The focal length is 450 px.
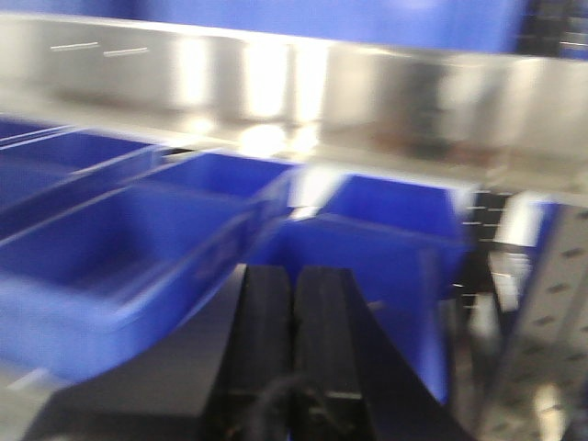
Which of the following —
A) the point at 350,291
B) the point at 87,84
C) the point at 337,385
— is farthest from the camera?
the point at 87,84

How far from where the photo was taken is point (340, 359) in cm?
8.0

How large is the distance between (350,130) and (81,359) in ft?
1.87

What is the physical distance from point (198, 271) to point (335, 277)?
0.73 meters

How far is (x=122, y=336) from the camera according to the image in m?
0.67

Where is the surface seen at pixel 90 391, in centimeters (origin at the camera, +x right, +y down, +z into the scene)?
(-2.6, 2.5, 6.1)

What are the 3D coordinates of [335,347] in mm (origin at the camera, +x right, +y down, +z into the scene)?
(10, 27, 84)

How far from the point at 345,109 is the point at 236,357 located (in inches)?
12.44

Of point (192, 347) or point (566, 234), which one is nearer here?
point (192, 347)

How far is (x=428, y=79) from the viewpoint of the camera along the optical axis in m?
0.35

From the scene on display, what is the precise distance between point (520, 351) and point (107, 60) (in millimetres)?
601

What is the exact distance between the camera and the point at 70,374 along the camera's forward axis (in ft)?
2.38

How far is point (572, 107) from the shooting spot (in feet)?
1.07

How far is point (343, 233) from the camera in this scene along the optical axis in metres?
0.98

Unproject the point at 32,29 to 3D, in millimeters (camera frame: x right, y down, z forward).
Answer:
(-247, -168, 450)

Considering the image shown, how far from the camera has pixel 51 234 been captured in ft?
2.96

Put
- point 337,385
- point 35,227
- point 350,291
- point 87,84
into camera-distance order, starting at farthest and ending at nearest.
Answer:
point 35,227
point 87,84
point 350,291
point 337,385

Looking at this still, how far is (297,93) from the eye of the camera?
0.39 metres

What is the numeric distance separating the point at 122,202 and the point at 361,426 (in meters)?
1.03

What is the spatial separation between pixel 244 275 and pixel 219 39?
32.1 cm

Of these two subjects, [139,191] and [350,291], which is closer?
[350,291]

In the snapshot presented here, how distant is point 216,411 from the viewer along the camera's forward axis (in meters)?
0.07

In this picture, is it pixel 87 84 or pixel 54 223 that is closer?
pixel 87 84
